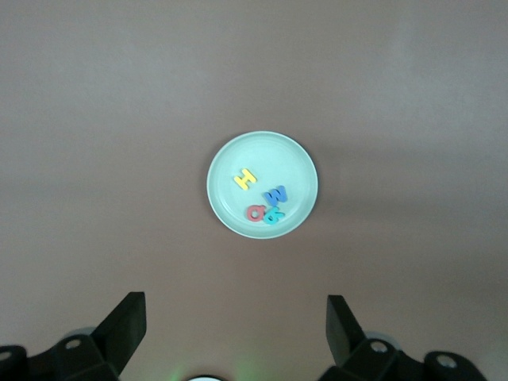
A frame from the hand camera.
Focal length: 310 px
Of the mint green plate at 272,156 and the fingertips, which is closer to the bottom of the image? the fingertips
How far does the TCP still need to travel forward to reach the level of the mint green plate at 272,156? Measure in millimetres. 414 mm
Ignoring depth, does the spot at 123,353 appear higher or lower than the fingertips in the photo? lower
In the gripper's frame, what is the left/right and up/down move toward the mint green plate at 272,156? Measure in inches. 1.5 in right, 3.7 in up
